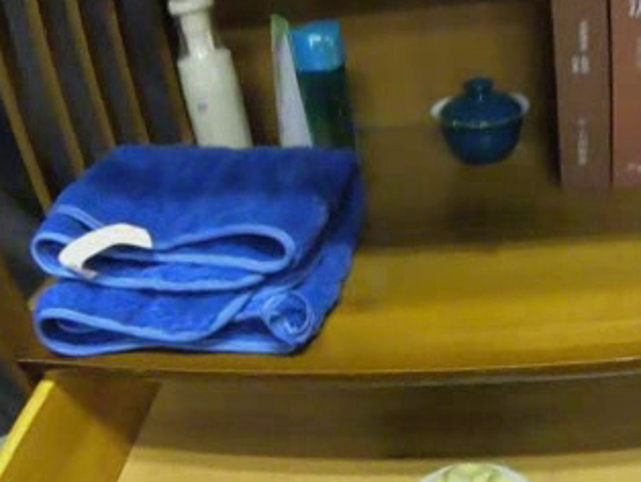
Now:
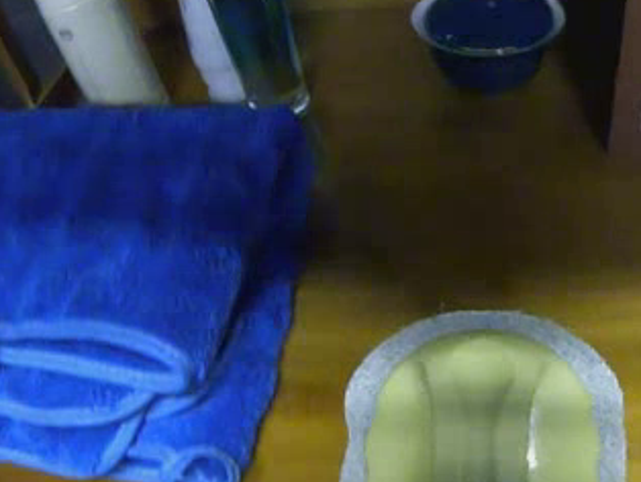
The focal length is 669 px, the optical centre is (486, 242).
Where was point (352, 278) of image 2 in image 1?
[388, 254]
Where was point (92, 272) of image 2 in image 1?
[230, 211]
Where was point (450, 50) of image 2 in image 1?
[454, 126]
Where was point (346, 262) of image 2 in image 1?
[384, 248]
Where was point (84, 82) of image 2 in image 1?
[207, 146]
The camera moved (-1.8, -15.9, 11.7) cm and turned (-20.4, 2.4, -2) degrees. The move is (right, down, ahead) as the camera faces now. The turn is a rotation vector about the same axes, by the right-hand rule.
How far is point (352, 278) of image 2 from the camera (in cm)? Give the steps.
Match in image 1: (388, 254)
Lens distortion: small
With the camera's turn undone = (388, 254) rotated by (20.4, -2.4, 2) degrees = (356, 2)
Parallax in y = 2 - 278 = -276 px
Pixels from centre = 2 - 242 = -240 px
Depth = (focal length · move down - pixels from centre · move ahead) / parallax = (669 · (-15.9) - (-240) · 11.7) / (-276) = (-10637.1 - (-2808)) / (-276) = -7829.1 / (-276) = 28.4 cm
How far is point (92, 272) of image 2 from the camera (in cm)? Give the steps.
Match in image 1: (230, 211)
Lens distortion: too large to triangulate
Depth by eye ≈ 20.1 cm
